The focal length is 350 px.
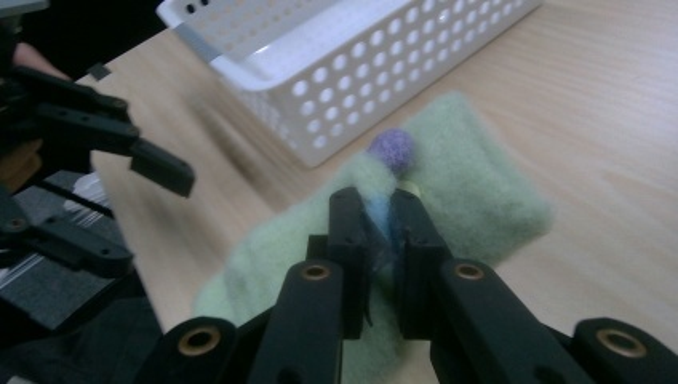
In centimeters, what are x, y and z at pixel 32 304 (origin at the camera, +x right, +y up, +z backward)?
(-96.7, -35.8, -109.3)

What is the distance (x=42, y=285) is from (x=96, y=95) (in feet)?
4.24

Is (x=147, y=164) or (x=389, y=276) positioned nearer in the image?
(x=389, y=276)

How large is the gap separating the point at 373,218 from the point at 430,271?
22 mm

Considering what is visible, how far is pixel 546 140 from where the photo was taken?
0.740 ft

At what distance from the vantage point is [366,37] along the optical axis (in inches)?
8.17

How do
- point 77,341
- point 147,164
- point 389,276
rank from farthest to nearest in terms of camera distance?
point 77,341, point 147,164, point 389,276

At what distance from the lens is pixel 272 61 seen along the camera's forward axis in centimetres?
36.3

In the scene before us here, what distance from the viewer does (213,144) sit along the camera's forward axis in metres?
0.31

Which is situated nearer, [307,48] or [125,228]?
[125,228]

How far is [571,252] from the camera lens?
181mm

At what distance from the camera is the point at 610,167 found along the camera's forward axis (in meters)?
0.20

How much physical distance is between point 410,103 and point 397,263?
21.6 cm

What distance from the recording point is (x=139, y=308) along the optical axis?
12.91 inches

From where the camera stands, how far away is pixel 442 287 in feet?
0.22

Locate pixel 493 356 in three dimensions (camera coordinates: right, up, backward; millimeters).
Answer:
(22, -23, -48)

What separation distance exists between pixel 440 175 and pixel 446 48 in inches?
7.77
